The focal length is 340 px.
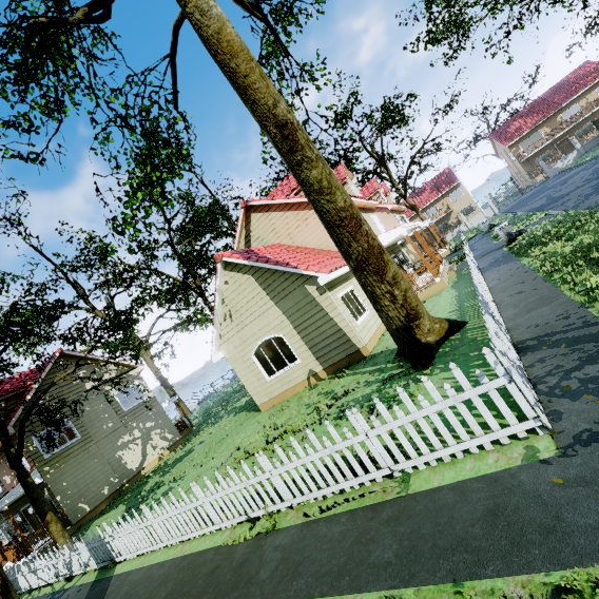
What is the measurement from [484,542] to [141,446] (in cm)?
2342

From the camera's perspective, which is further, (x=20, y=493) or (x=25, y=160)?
(x=20, y=493)

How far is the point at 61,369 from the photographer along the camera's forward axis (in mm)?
20657

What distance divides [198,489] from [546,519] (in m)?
5.84

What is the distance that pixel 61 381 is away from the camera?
2028 centimetres

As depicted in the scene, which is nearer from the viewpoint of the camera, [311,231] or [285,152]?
[285,152]

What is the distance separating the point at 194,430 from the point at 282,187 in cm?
1976

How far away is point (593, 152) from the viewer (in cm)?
3314

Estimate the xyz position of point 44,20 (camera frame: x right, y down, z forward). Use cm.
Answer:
(-810, -884, 1088)

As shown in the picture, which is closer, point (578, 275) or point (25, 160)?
point (578, 275)

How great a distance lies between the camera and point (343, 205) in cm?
845

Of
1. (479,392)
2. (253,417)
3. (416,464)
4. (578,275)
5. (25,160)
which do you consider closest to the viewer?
(479,392)

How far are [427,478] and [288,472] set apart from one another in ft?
11.6

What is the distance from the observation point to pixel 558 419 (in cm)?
391

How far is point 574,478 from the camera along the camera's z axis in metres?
3.13

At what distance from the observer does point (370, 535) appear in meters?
3.99

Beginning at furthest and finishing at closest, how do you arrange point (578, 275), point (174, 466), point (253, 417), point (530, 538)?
point (174, 466) → point (253, 417) → point (578, 275) → point (530, 538)

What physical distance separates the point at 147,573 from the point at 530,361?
8.52 metres

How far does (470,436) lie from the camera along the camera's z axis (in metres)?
4.58

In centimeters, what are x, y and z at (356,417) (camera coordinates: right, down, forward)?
(81, 168, 477)

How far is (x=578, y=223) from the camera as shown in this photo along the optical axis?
466 inches

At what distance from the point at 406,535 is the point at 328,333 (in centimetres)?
936

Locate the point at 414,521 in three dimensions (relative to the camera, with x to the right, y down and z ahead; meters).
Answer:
(1.31, 2.53, 3.78)
